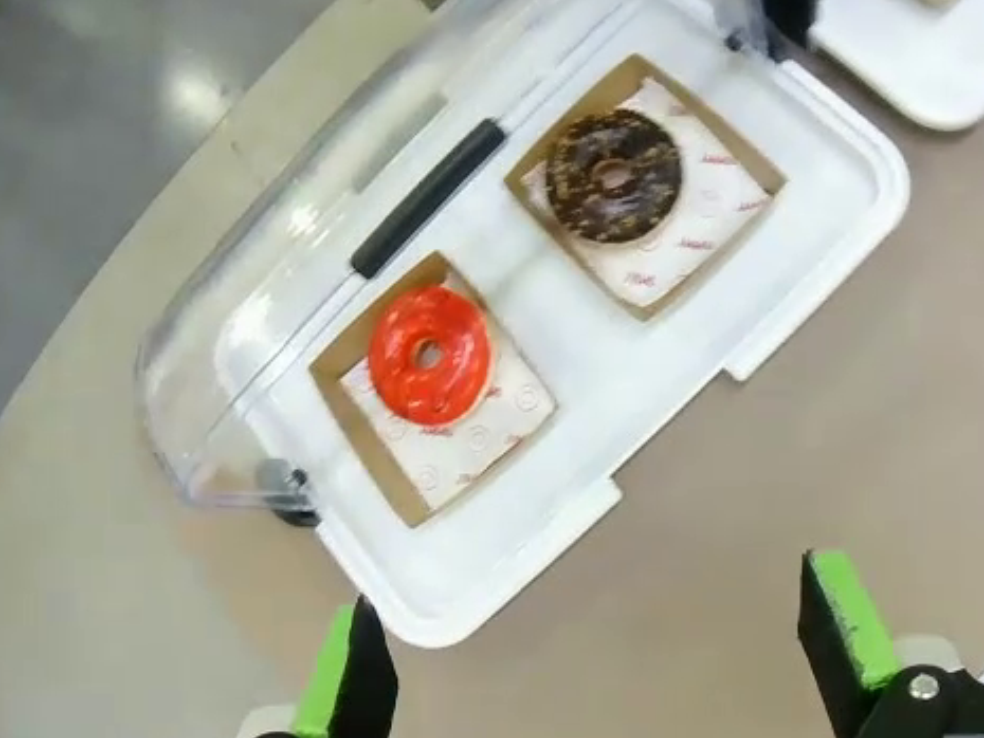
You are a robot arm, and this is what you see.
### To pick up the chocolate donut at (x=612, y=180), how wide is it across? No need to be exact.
86 mm

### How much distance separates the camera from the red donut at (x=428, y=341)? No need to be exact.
506 mm

